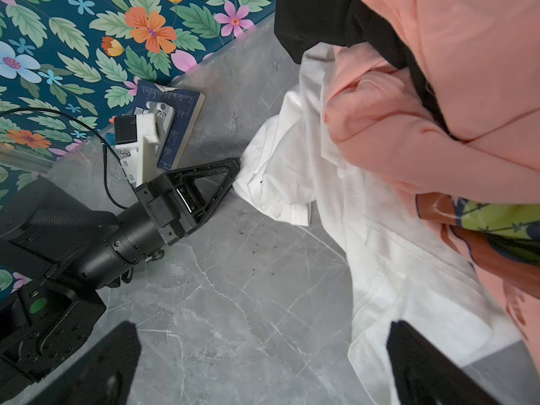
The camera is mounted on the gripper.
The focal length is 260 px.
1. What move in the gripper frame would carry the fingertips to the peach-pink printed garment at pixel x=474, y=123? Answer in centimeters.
Right 11.9 centimetres / up 5.2 centimetres / forward 7.9 centimetres
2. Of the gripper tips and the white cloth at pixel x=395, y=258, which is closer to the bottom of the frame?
The gripper tips
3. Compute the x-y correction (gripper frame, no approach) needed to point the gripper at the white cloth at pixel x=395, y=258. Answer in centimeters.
Right 9.9 centimetres / down 4.2 centimetres
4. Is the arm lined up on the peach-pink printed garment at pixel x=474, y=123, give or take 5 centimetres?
No
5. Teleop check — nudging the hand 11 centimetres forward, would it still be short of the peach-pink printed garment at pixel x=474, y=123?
No
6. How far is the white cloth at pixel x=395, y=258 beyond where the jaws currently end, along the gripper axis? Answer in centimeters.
Approx. 8.4 centimetres
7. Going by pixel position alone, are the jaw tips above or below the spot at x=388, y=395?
Above
